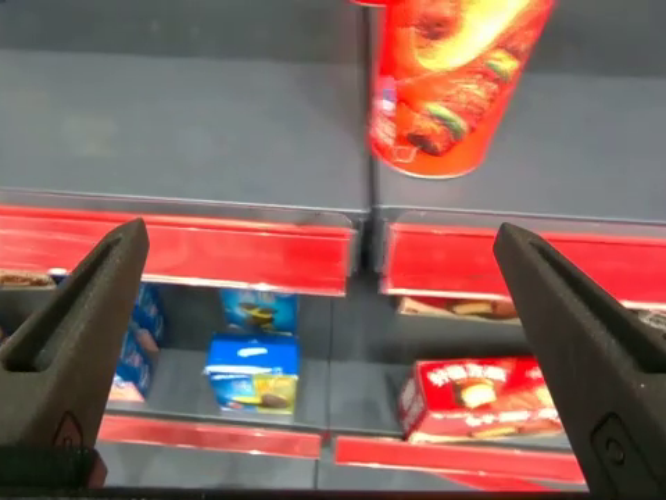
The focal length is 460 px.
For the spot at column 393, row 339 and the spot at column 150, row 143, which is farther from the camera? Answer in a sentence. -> The spot at column 393, row 339, it's more distant.
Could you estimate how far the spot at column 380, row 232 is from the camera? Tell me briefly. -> 241 mm, roughly.
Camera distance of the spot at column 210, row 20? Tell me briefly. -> Looks like 347 mm.
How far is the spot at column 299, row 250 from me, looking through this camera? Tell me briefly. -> Looks like 238 mm.
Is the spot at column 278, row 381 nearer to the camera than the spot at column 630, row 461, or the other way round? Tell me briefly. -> Looks like the spot at column 630, row 461.
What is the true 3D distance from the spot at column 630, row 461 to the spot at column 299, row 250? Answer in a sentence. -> I'd say 176 mm.
